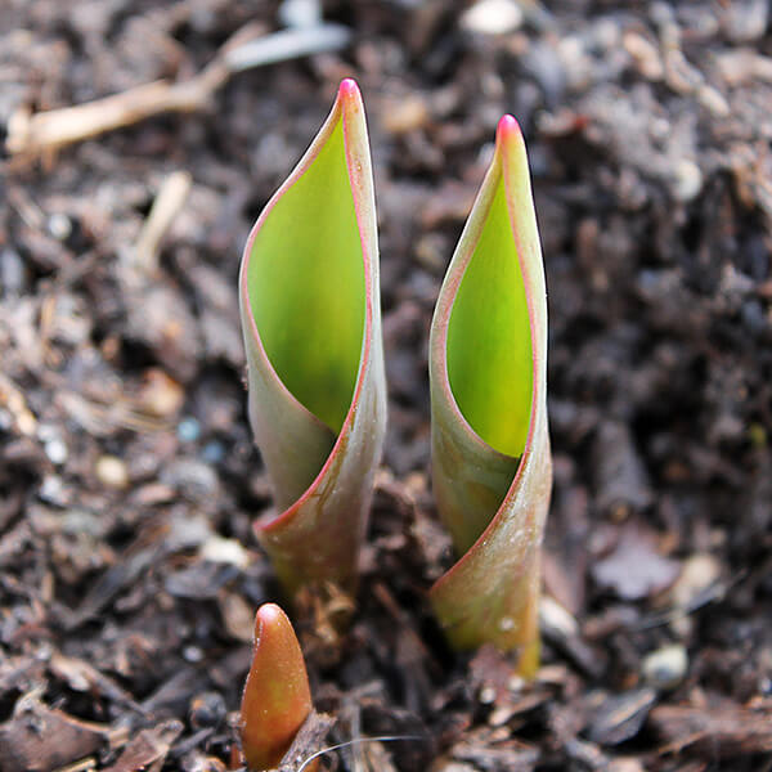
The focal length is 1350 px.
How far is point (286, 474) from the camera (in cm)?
19.3
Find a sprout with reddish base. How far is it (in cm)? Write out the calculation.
Position in the image: (492, 413)
Edges: (488, 641), (507, 116)
Apparent size = √((507 - 488)² + (641 - 116)²) = 525 px
True size ≈ 7.0 cm
Distance from the camera = focal length × true size / apparent size = 1350 × 7.0 / 525 = 18.0 cm
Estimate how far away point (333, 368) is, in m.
0.194
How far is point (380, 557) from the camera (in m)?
0.222
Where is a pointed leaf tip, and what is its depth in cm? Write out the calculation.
Position in the image: (273, 691)
Edges: (266, 768), (279, 607)
Apparent size = √((279 - 266)² + (768 - 607)²) = 162 px
True size ≈ 2.1 cm
Distance from the camera = focal length × true size / apparent size = 1350 × 2.1 / 162 = 17.5 cm
